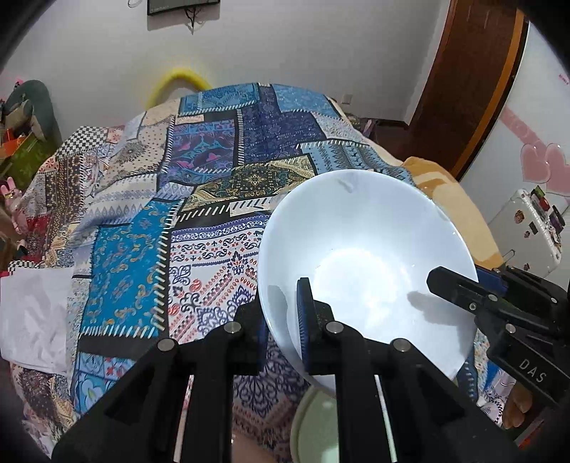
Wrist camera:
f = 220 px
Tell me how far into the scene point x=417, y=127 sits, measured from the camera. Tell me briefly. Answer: Estimated at 175 cm.
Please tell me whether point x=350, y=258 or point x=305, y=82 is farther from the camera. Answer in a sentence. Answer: It would be point x=305, y=82.
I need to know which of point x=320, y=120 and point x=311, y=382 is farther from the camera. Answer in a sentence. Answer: Point x=320, y=120 is further.
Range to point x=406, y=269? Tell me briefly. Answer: Maybe 15 cm.
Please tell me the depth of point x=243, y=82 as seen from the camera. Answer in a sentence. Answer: It's roughly 116 cm from the lens.
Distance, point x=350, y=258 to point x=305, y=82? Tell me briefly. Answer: Somewhere around 158 cm.
